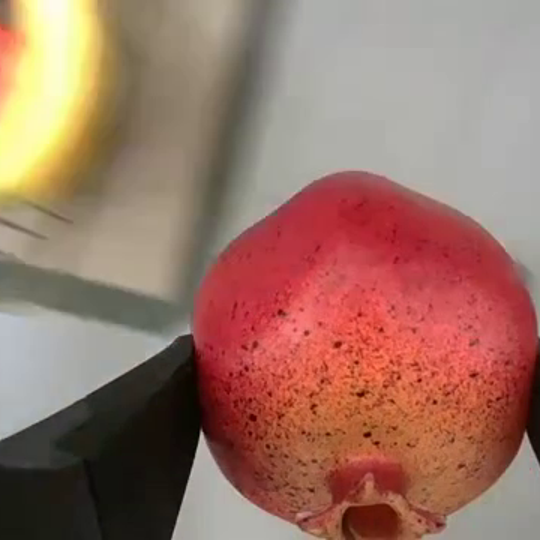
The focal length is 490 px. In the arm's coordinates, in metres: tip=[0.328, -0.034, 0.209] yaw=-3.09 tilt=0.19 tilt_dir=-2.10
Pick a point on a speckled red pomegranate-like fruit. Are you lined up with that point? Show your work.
Speckled red pomegranate-like fruit: at (362, 353)
Going straight down, the gripper lands at: (362, 359)
Gap right in the image ~ -0.006 m
Gap up in the image ~ 0.012 m
Image right, in the arm's axes = (cos(yaw), sin(yaw)) = (cos(-3.09), sin(-3.09)) = (-0.999, -0.052)
Image up, in the arm's axes = (-sin(yaw), cos(yaw)) = (0.052, -0.999)
Move = gap right * image right + gap up * image up = -0.006 * (-0.999, -0.052) + 0.012 * (0.052, -0.999) = (0.007, -0.012) m
Target = tip + move = (0.328, -0.034) + (0.007, -0.012) = (0.335, -0.046) m
Length of the move = sqrt(0.007**2 + (-0.012)**2) = 0.014 m
Lined up (within 0.02 m)? 0.014 < 0.02, so yes
